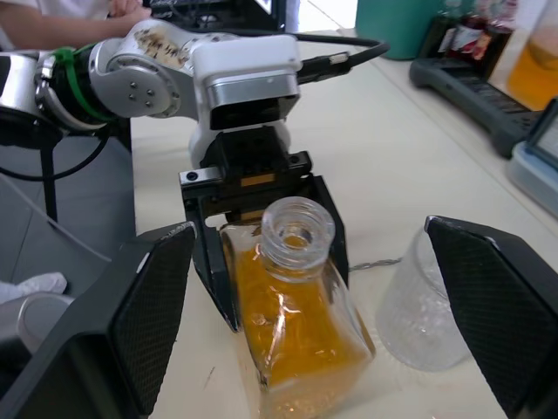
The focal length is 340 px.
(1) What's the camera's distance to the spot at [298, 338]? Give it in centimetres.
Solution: 14.0 cm
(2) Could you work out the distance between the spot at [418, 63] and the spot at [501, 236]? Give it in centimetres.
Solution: 50.7 cm
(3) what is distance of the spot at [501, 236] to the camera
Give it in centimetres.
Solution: 7.5 cm
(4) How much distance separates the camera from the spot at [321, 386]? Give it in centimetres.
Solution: 15.4 cm
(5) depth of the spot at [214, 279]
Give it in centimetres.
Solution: 16.1 cm
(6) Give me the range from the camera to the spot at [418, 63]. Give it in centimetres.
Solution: 50.4 cm
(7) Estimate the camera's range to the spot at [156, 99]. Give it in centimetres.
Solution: 25.2 cm
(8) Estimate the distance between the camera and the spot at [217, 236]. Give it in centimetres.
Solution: 17.4 cm
